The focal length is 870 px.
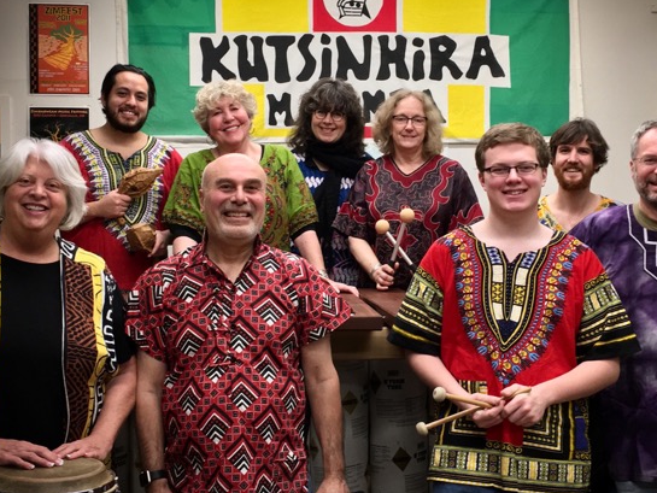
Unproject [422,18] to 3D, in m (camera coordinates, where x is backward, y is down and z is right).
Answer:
(-4.98, -1.31, 0.54)

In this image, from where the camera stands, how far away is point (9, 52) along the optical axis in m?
4.64

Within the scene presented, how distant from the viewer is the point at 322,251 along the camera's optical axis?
356cm

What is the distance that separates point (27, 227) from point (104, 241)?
3.12 feet

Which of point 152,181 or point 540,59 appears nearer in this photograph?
point 152,181

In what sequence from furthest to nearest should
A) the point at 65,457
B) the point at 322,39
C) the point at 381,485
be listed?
the point at 322,39
the point at 381,485
the point at 65,457

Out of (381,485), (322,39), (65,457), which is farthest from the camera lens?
(322,39)

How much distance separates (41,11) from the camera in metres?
4.65

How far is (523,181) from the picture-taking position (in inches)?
85.1

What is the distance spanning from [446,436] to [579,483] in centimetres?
34

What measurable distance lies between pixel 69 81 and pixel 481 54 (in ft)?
7.63

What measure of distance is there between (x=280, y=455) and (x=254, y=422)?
11 centimetres

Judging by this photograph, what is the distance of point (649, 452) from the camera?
2375 millimetres

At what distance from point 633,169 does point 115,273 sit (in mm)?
1828

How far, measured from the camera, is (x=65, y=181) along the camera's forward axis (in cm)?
228

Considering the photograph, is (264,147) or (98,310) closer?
(98,310)

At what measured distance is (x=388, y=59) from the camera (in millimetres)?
4956

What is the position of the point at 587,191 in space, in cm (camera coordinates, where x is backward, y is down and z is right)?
(-334, -21, 100)

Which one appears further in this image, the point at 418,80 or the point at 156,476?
the point at 418,80

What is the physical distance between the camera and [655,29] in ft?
17.0

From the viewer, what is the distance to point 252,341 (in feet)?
7.05

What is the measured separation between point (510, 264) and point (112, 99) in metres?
1.80

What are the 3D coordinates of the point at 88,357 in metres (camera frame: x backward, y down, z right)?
(-2.21, 0.28, -0.61)
